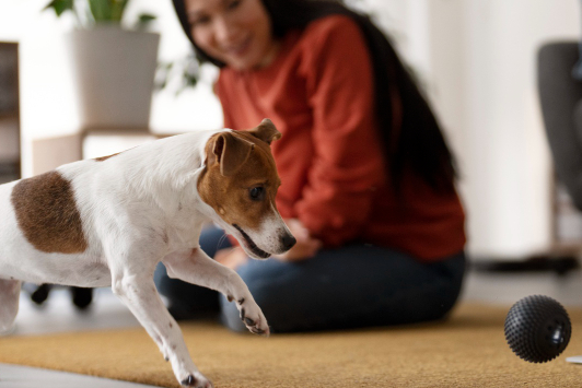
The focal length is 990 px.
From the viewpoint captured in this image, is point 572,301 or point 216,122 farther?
point 216,122

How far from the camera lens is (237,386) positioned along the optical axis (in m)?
1.41

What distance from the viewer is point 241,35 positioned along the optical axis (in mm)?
2103

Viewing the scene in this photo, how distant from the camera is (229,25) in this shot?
207 cm

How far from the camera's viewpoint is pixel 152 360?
68.6 inches

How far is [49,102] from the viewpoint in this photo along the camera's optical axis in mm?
4043

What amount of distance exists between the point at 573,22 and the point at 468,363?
345cm

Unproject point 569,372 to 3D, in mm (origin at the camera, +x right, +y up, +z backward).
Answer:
(399, -256, -1383)

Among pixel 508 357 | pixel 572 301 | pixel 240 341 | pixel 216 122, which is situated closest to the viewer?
pixel 508 357

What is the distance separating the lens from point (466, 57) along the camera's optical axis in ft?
17.5

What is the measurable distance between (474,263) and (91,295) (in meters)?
1.86

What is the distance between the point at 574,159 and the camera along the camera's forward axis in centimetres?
252

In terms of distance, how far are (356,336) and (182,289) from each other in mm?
558

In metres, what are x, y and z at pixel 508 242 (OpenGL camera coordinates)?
(1.14, -0.25, -5.12)

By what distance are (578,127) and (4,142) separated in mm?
1654

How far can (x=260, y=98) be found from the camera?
2.24m

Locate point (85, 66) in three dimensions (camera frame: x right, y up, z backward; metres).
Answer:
(-0.63, 0.40, -3.15)

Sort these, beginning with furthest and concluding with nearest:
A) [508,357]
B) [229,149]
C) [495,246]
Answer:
[495,246]
[508,357]
[229,149]

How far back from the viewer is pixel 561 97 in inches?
99.8

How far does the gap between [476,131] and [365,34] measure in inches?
126

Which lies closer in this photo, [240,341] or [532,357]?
[532,357]

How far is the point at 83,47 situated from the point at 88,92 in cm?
14

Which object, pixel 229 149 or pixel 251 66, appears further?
pixel 251 66
